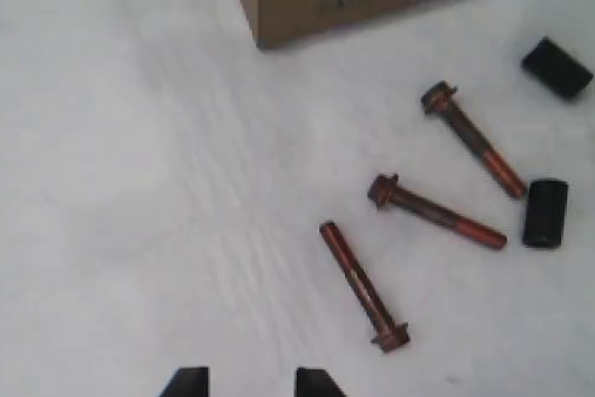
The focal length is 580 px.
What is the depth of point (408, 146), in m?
0.322
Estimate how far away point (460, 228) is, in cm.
30.0
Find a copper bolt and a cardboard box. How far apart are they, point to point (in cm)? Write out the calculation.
Copper bolt: pixel (391, 337), depth ≈ 28.9 cm
Cardboard box: pixel (278, 22), depth ≈ 31.8 cm
Difference in the image plane ≈ 17.7 cm
Depth difference = 31.8 − 28.9 = 2.9 cm
Straight-line distance = √(difference in the image plane² + depth difference²) = √(17.7² + 2.9²) = 17.9 cm
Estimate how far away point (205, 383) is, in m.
0.108
